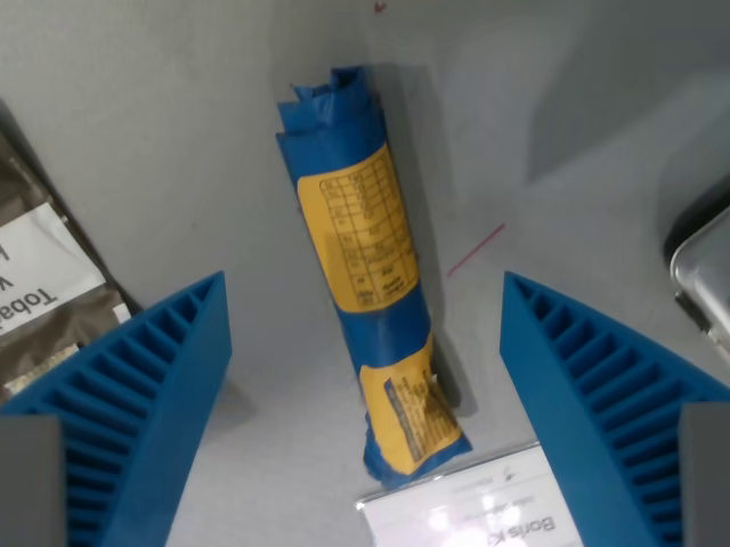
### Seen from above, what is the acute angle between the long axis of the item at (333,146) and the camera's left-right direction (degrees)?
74

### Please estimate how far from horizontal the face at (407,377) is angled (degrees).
16

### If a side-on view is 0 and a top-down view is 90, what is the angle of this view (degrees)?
68

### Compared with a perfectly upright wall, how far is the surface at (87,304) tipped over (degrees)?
84

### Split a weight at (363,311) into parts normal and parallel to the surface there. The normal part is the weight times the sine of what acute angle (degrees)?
68

